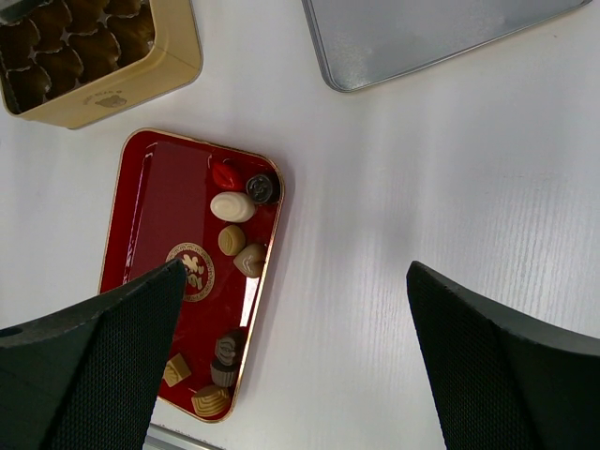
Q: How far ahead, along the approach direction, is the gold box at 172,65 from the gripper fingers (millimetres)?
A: 204 millimeters
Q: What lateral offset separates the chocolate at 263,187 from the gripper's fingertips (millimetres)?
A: Left: 28 millimeters
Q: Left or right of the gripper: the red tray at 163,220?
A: Left
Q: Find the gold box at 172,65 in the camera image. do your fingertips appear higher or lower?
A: Lower
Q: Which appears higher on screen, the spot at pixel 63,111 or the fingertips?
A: The spot at pixel 63,111
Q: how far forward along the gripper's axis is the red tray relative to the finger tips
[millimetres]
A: 142 millimeters
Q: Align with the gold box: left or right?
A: Left
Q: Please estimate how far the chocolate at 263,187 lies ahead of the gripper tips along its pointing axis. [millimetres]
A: 129 millimeters
